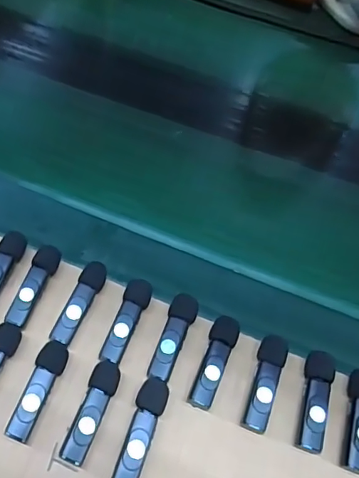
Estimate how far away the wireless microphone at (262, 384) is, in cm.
32.1
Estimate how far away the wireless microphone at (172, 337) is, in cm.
33.3
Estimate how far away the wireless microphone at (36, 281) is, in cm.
34.5
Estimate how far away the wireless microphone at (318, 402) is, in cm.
31.6
